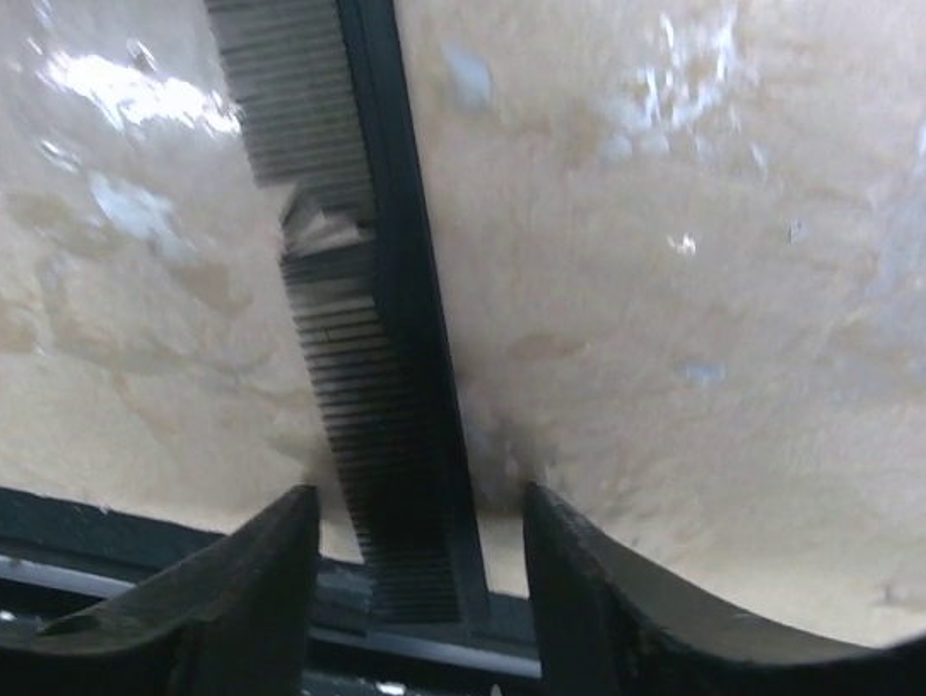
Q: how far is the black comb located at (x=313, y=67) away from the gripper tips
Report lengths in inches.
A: Roughly 3.4 in.
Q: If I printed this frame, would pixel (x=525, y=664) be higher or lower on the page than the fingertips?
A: Lower.
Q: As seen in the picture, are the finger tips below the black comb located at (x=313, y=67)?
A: Yes.
